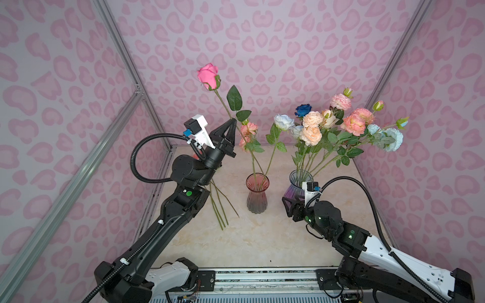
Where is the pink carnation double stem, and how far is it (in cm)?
(339, 102), 67.6 cm
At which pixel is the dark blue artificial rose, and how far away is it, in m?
(301, 110), 0.761 m
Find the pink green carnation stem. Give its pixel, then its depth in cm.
(357, 123), 60.5 cm
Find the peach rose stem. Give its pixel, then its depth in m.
(311, 135), 0.666 m
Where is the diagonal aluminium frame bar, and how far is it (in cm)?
(135, 99), 88.6 cm
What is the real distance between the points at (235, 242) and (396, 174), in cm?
81.4
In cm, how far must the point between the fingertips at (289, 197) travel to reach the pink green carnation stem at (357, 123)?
35.2
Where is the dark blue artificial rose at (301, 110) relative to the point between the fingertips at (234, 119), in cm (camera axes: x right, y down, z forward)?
25.4, -8.2, 21.4
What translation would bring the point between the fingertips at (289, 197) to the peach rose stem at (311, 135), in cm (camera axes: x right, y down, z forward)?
6.1, -23.2, -8.0
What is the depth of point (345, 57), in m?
0.865
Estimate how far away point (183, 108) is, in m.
1.063
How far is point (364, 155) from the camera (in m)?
1.126
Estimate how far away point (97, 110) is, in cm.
71.1
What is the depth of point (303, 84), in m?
0.964
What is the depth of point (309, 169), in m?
0.809
